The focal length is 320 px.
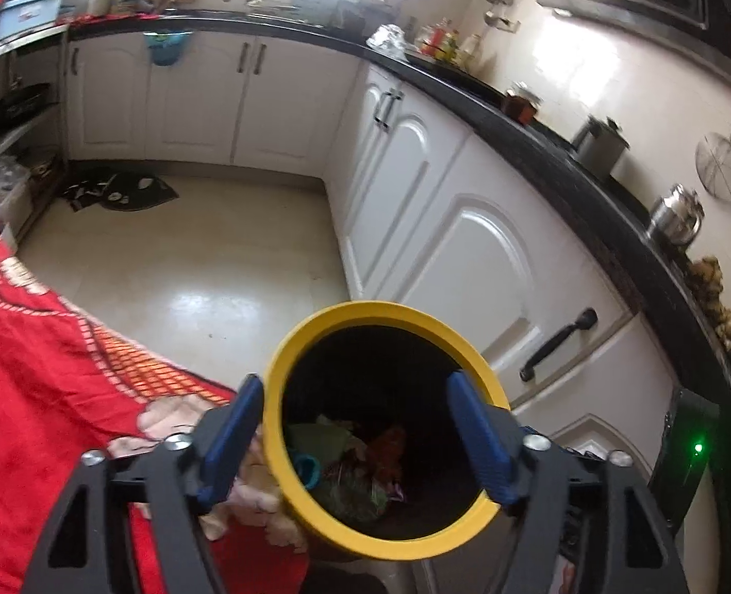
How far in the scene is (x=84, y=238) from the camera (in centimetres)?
81.0

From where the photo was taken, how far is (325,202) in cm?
143.2

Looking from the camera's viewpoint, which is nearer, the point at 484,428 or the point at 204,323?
the point at 484,428

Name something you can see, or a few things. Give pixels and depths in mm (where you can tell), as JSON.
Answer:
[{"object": "red floral cloth", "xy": [19, 376]}, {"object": "dark mat", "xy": [117, 196], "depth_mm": 977}, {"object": "yellow-rimmed bin", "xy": [307, 518], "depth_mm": 190}]

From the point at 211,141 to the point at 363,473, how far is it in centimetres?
132.7

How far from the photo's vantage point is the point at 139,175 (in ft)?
3.567

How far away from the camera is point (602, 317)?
265 millimetres

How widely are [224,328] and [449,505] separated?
766 millimetres

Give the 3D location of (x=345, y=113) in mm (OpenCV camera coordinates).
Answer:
(-75, -755, 1148)

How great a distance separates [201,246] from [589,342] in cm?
112.6

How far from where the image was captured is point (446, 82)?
489mm

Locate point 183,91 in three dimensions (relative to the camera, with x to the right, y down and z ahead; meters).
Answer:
(-0.701, -0.813, 0.900)

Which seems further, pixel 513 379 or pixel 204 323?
pixel 204 323

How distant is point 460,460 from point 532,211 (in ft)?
1.077

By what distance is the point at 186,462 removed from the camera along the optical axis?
6.5 cm

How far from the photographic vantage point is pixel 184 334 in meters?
0.786

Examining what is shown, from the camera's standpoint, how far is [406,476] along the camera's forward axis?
1.384 feet

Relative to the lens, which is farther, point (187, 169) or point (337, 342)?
point (187, 169)
